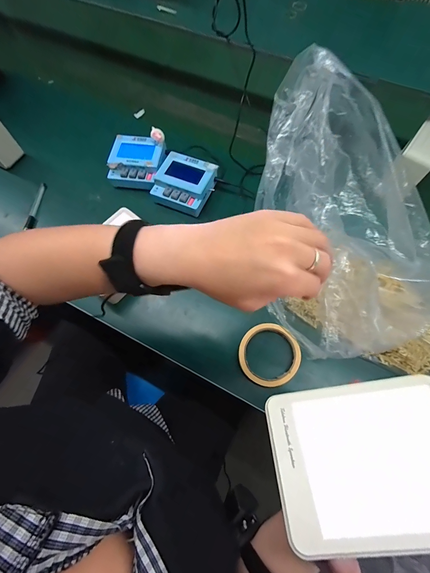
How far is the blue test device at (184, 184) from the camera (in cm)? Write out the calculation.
Endpoints: (156, 172), (211, 193)
Real span ≈ 11.2 cm
Apparent span = √((211 - 156)² + (193 - 172)²) = 59 px
Focal length ≈ 260 px
Distance = focal length · real span / apparent span = 260 · 11.2 / 59 = 49.4 cm
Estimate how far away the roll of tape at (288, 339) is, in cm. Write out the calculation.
Endpoints: (269, 322), (269, 388)
Real span ≈ 10.1 cm
Apparent span = 388 - 322 = 66 px
Distance = focal length · real span / apparent span = 260 · 10.1 / 66 = 39.8 cm
